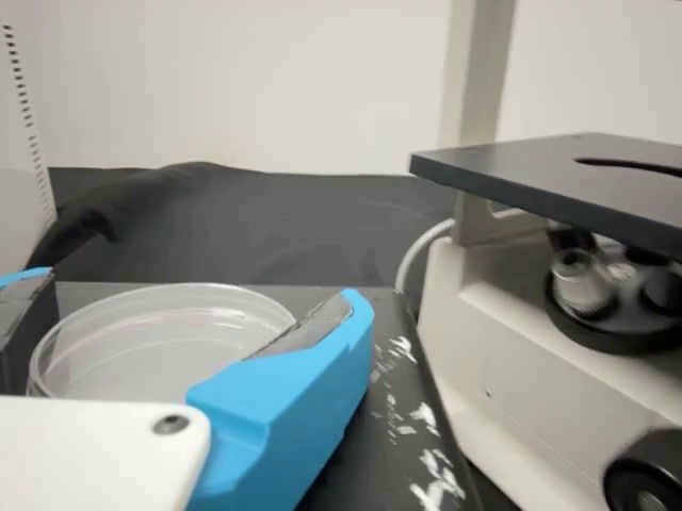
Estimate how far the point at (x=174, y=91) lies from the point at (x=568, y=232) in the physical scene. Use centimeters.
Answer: 100.4 cm
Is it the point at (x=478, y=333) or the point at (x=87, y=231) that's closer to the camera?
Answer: The point at (x=478, y=333)
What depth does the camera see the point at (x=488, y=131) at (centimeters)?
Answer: 35.0 cm
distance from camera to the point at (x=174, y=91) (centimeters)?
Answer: 105.3 cm
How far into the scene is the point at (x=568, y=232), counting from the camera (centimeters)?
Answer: 26.0 cm
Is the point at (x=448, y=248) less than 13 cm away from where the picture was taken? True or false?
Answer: False
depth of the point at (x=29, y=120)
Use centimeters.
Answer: 56.7 cm
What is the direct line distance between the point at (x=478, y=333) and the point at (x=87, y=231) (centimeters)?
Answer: 52.0 cm
